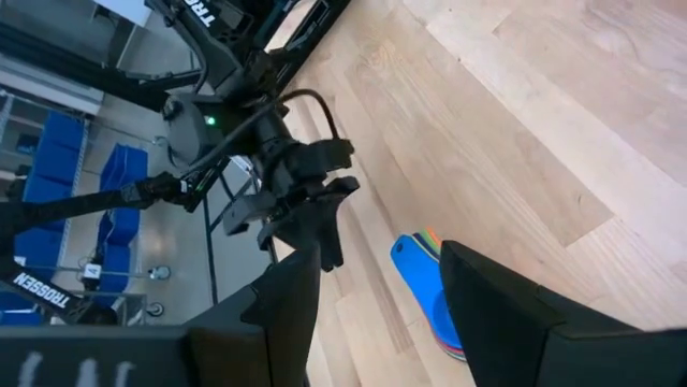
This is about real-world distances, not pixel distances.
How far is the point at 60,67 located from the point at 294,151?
472mm

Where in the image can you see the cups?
(423,285)

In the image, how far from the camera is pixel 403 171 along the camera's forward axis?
1.514 ft

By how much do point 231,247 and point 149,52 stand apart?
12.388 ft

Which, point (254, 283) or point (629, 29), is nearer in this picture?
point (254, 283)

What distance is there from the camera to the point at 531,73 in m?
0.370

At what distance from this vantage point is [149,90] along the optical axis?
0.640 meters

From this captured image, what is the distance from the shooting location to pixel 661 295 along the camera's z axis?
26.0cm

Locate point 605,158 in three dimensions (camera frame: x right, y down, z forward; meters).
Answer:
(0.233, -0.034, 0.305)

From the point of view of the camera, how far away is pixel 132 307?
292.9 cm

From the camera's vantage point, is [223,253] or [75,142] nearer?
[223,253]

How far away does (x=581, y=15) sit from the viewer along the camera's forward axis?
348 millimetres

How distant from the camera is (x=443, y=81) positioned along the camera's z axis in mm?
450

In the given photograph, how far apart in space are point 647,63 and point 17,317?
11.153ft

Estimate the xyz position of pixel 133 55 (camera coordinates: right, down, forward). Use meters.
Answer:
(-3.082, -2.060, 5.012)

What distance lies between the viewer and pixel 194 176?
0.896 meters

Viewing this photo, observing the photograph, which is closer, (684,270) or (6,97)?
(684,270)

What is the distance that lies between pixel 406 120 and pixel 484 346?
1.399 ft
